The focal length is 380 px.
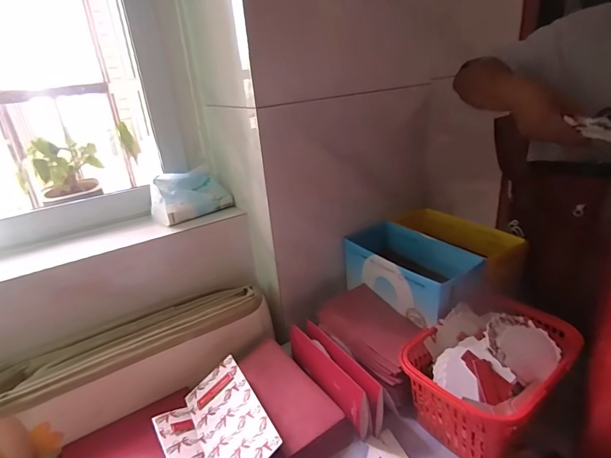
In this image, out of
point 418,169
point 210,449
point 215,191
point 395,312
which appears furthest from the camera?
point 418,169

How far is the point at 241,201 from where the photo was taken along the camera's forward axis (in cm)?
68.6

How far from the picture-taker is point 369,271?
2.122ft

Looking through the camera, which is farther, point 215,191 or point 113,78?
point 113,78

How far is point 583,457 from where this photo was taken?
1.462 ft

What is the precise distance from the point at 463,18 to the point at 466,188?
0.511 metres

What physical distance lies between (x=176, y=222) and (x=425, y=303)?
427 mm

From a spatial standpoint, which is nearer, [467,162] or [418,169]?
[418,169]

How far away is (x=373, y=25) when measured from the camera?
62.0cm

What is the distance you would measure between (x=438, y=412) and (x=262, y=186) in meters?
0.397

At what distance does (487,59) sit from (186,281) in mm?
703

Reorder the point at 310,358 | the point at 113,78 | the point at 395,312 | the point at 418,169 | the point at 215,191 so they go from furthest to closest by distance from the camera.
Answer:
the point at 113,78 > the point at 418,169 > the point at 215,191 > the point at 395,312 > the point at 310,358

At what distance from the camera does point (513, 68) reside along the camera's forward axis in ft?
2.347

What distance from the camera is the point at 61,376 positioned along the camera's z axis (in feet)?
1.623

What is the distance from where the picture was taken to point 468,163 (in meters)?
1.201

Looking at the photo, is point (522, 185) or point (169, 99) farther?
point (169, 99)

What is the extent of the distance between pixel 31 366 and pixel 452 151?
120.6 cm

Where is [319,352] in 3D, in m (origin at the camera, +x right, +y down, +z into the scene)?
(0.020, 0.179, 0.543)

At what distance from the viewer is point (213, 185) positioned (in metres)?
0.696

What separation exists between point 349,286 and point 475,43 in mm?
861

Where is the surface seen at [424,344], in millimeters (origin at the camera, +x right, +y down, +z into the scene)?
(162, 158, 512)

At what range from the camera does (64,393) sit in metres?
0.498

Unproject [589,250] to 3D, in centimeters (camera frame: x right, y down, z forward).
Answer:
(42.4, 3.2, 56.1)
